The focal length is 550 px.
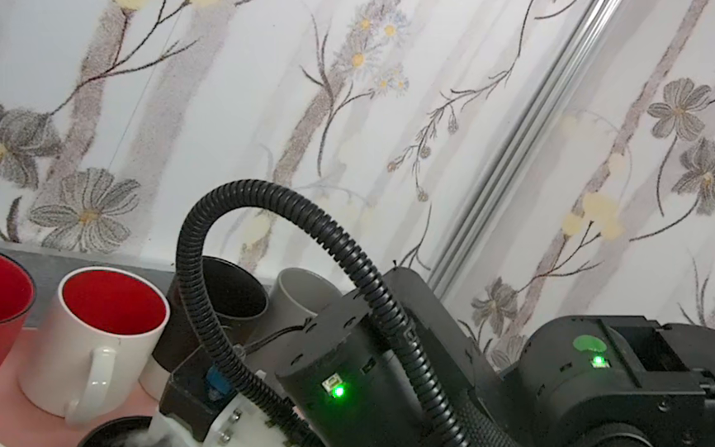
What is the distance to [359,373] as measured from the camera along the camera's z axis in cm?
21.6

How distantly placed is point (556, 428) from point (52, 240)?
638mm

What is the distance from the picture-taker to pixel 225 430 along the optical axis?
0.28 metres

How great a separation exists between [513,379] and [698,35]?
77.8 cm

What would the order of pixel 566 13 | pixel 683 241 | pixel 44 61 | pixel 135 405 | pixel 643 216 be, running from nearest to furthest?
pixel 135 405, pixel 44 61, pixel 683 241, pixel 643 216, pixel 566 13

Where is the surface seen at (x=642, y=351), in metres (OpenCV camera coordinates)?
(0.130, 0.054, 0.240)

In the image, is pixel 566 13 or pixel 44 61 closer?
pixel 44 61

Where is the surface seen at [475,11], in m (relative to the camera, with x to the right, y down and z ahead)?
(0.187, -0.309, 0.811)

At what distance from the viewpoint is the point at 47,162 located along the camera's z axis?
653mm

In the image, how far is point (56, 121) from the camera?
63.7cm

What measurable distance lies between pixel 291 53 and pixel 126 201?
0.26 metres

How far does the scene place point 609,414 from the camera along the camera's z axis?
0.672 feet

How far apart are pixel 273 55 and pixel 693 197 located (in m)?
0.62

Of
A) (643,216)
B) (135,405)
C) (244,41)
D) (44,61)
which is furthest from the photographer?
(643,216)

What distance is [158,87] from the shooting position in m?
0.66

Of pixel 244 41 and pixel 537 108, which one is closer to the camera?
pixel 244 41

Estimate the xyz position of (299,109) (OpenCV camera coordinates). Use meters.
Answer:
(-0.071, -0.148, 0.764)

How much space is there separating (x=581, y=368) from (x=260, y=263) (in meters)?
0.68

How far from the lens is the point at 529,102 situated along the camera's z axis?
964 millimetres

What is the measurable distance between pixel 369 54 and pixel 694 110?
1.637ft

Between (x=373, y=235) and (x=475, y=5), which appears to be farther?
(x=373, y=235)

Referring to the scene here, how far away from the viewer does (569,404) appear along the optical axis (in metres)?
0.21

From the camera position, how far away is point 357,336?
0.704 feet
